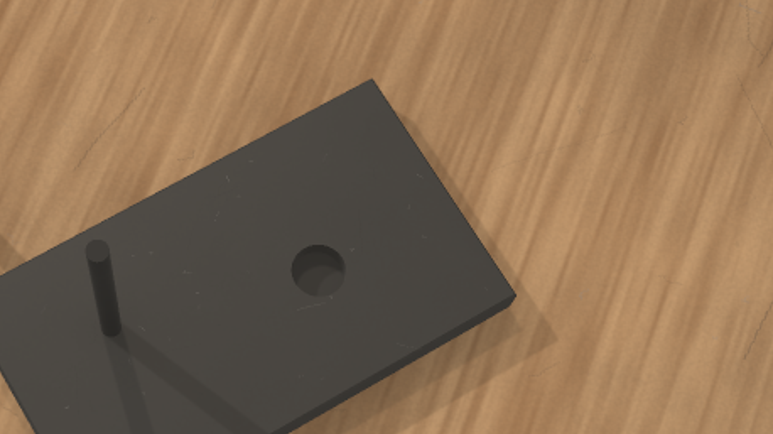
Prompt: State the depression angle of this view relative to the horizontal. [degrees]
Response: about 68°

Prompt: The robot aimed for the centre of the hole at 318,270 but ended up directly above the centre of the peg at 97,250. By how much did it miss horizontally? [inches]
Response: about 1.7 inches

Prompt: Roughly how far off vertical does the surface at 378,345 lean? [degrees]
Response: about 90°

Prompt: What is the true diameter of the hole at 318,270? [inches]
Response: about 0.4 inches

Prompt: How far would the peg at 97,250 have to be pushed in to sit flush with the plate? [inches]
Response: about 1.8 inches

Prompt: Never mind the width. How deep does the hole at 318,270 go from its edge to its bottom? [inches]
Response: about 0.2 inches

